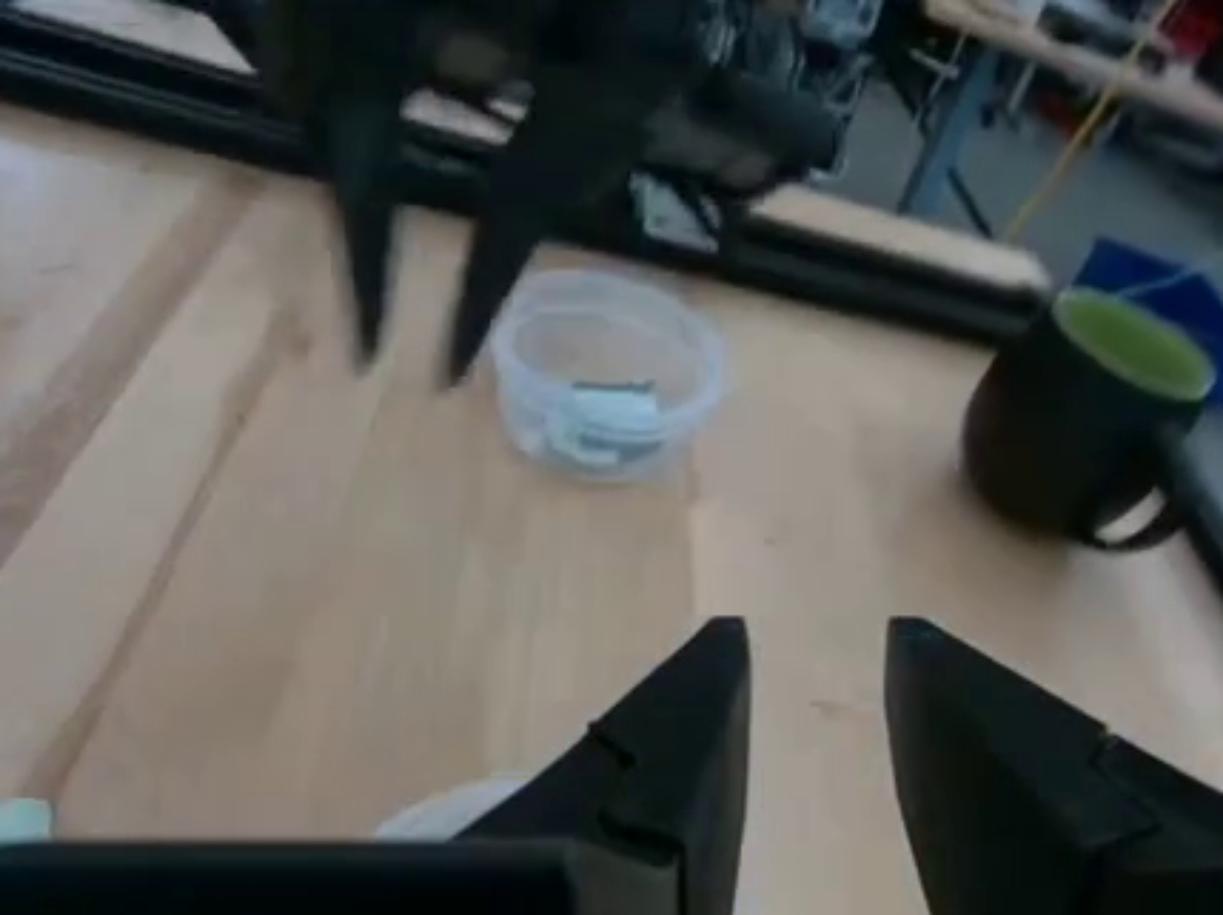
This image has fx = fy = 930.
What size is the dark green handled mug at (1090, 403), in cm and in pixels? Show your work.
Physical size ≈ 12.9 cm
Endpoints: (1055, 533), (1120, 297)
Size in the image = √((1120 − 1055)² + (533 − 297)²) = 245 px
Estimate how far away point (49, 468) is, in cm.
32.5
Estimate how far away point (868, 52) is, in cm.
203.8
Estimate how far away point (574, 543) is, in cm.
38.0
